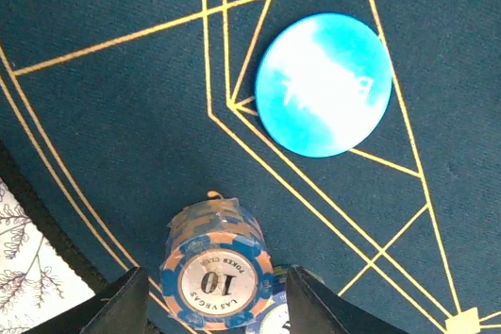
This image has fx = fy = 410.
Are my fingertips within 0.04m of the blue disc at pixel (325, 76)? Answer yes or no.
no
